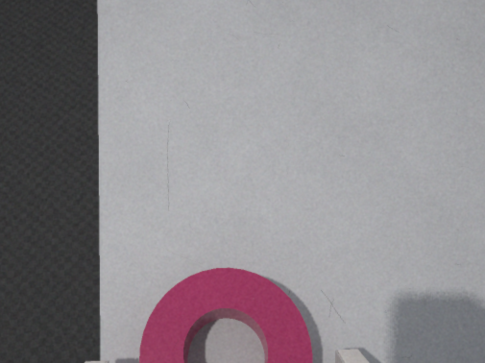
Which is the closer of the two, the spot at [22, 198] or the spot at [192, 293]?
The spot at [192, 293]
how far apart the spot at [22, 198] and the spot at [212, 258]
About 101.4 centimetres
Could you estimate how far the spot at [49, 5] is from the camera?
About 141.5 centimetres
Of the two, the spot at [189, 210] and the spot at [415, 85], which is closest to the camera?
The spot at [189, 210]
